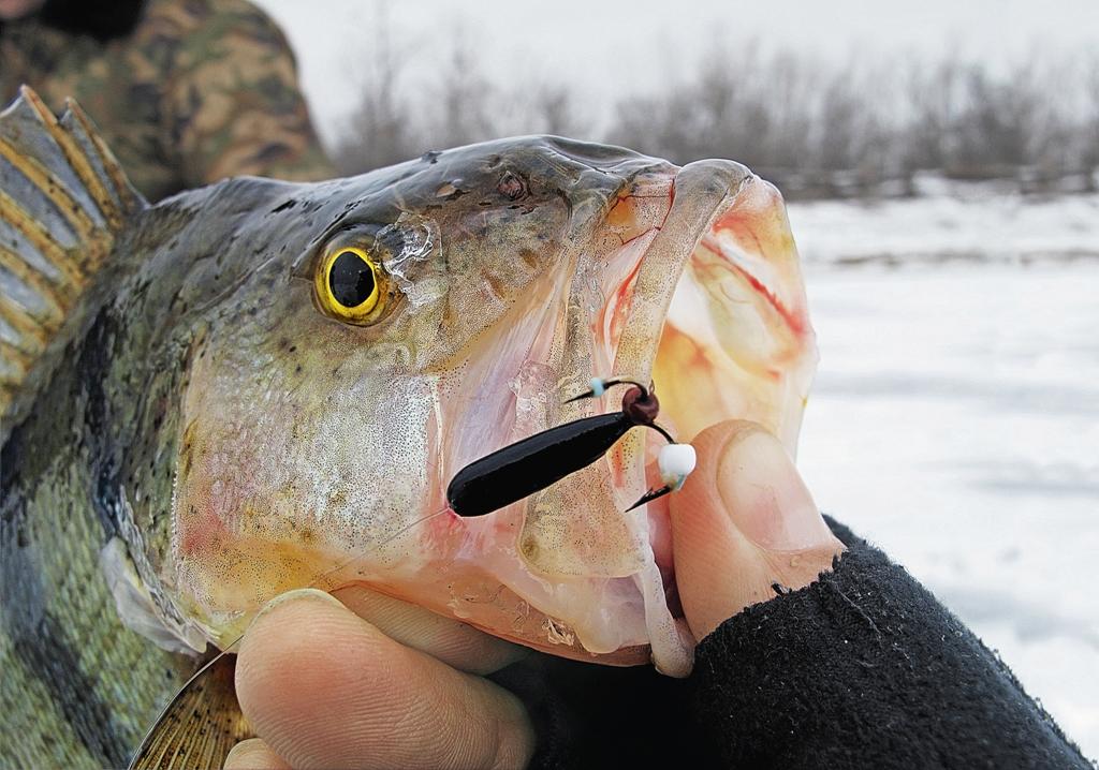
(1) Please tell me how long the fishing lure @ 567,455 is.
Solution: Roughly 0.027 m
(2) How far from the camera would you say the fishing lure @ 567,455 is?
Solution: Roughly 0.177 m
